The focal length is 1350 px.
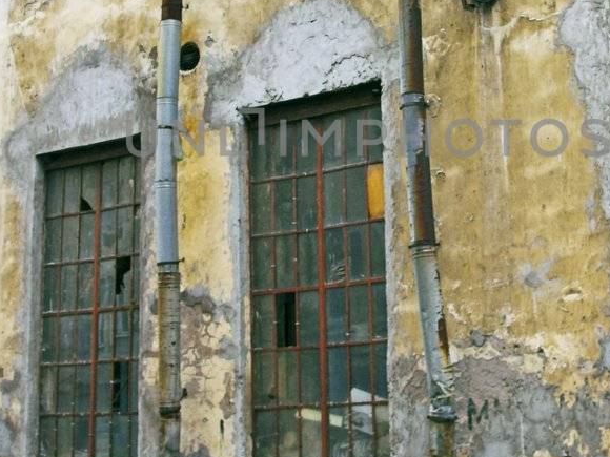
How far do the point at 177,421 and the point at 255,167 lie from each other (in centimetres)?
179

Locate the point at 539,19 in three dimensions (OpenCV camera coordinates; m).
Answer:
(1.38, -1.23, 7.84)

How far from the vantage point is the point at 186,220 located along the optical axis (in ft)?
31.0

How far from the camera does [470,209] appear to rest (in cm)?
802

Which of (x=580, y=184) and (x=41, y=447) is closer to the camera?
(x=580, y=184)

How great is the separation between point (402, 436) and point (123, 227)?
3.00 m

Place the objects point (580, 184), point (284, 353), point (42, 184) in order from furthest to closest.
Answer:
point (42, 184) > point (284, 353) > point (580, 184)

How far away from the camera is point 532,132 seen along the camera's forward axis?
782 centimetres

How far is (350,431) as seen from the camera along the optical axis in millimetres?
8537

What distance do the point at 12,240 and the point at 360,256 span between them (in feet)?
10.8

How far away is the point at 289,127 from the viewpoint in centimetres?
913

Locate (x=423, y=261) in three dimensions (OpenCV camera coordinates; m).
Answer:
(0.70, 0.19, 8.02)

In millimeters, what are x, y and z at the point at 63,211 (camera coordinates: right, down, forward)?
(-1847, -135, 10483)

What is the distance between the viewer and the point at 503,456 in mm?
7686

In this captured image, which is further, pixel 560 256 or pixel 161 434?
pixel 161 434

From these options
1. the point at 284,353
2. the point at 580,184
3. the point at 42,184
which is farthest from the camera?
the point at 42,184

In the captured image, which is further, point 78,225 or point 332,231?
point 78,225

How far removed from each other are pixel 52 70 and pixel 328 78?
9.13 ft

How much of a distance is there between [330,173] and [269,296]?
3.02 ft

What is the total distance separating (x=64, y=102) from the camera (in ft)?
34.1

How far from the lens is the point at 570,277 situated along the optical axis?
7.54 meters

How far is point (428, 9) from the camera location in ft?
27.3

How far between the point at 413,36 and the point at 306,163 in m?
1.28
